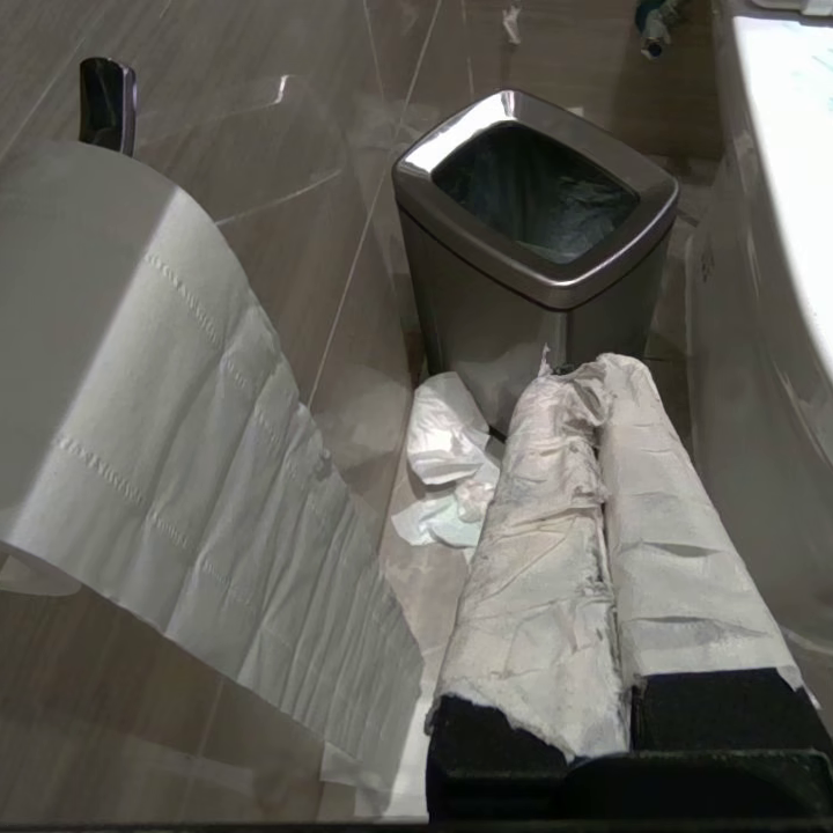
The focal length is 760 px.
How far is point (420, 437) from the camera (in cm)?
86.3
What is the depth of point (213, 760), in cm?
45.1
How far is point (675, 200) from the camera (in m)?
0.641
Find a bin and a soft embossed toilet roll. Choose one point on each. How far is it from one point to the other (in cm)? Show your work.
Bin: pixel (535, 204), depth: about 76.8 cm
Soft embossed toilet roll: pixel (66, 420), depth: about 16.4 cm
Difference in the image plane: about 25.3 cm
Depth difference = 76.8 - 16.4 = 60.4 cm
Distance = sqrt(difference in the image plane^2 + depth difference^2) = sqrt(25.3^2 + 60.4^2) = 65.5 cm
